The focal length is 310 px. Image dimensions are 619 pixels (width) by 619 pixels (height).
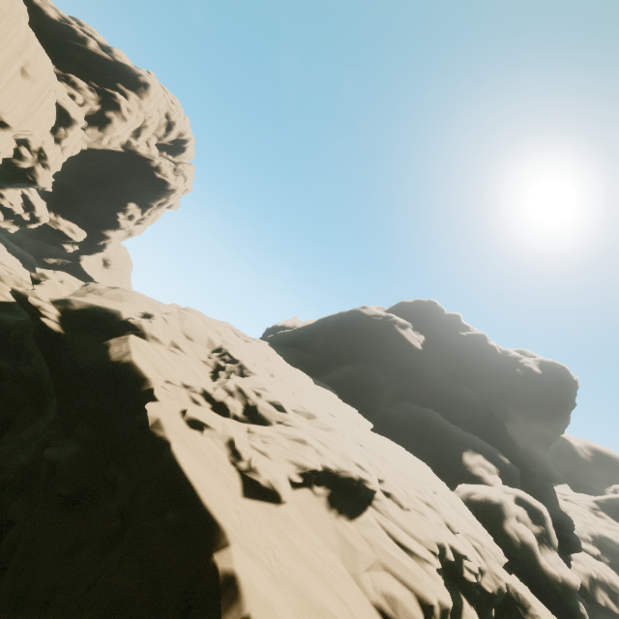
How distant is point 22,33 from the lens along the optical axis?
27.4 m

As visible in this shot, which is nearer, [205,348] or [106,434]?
[106,434]

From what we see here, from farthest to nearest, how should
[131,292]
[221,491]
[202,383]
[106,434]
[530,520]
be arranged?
[530,520]
[131,292]
[202,383]
[106,434]
[221,491]

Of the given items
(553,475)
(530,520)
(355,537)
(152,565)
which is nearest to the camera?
(152,565)

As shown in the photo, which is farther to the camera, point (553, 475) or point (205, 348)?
point (553, 475)

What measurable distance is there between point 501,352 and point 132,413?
6096 cm

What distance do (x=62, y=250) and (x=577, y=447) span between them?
411ft

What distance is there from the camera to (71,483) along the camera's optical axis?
9.35m

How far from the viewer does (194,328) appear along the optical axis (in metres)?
18.3

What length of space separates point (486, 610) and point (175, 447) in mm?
15741

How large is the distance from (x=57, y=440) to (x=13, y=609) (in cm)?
462

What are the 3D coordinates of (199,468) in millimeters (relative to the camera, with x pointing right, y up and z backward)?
(-3203, -4643, -9031)

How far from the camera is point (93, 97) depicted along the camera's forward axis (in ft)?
136

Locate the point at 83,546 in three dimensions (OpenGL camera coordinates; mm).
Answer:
(-5900, -6203, -8086)

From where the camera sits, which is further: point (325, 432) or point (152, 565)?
point (325, 432)

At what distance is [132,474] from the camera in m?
9.12

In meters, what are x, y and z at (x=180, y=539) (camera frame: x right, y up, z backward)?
(-3.09, -5.50, -7.41)

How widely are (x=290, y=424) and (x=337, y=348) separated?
114ft

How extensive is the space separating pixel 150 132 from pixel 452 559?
6499cm

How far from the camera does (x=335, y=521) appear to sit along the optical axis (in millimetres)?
10156

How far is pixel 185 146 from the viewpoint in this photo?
60.4 metres

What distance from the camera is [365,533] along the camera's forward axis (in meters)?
10.2

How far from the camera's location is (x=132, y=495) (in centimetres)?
849
